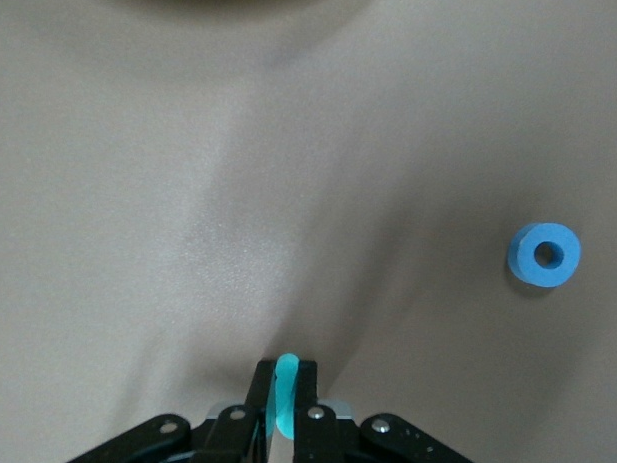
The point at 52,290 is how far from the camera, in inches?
about 6.2 inches
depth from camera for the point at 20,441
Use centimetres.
about 16.0 centimetres
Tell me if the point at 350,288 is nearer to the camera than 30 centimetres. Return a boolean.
true
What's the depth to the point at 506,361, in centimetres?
about 15.6 centimetres
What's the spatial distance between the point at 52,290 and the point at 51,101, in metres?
about 0.077 metres
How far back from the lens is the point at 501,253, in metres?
about 0.155 metres
